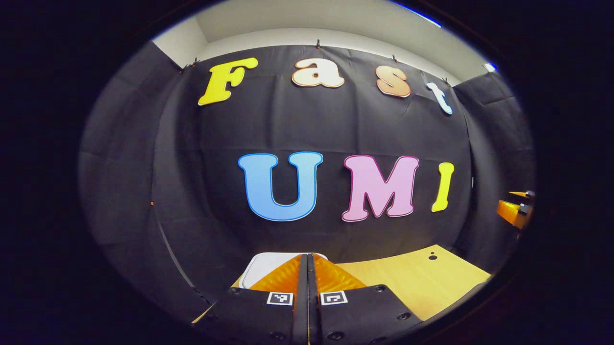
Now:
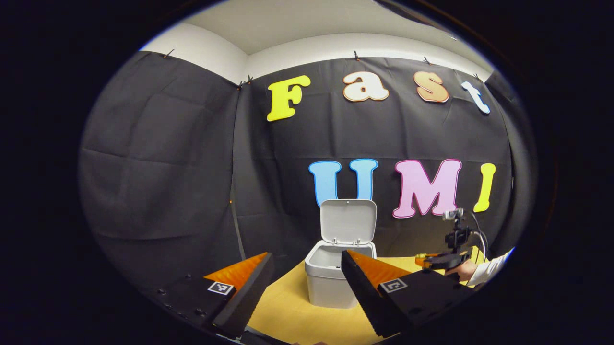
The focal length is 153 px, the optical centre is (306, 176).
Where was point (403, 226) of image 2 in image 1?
[354, 231]
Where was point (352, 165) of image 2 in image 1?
[292, 158]
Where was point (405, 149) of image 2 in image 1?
[356, 143]
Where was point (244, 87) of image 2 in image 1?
[186, 70]
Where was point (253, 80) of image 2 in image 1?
[198, 63]
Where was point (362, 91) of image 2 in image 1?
[314, 77]
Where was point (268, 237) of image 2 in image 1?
[199, 247]
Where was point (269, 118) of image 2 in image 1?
[201, 101]
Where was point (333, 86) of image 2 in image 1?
[282, 69]
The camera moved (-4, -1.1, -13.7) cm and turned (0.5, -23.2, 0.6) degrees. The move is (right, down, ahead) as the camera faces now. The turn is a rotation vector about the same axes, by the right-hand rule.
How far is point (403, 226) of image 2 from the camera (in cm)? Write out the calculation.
Match in image 1: (354, 231)
Lens distortion: too large to triangulate
Depth by eye ≈ 62.2 cm
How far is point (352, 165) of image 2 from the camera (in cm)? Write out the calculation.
Match in image 1: (292, 158)
Lens distortion: small
Corrected for the turn = (292, 158) rotated by (-0.5, 23.2, -0.6) degrees = (355, 158)
Parallax in y = 158 − 165 = -7 px, too small to triangulate
Depth by eye ≈ 69.9 cm
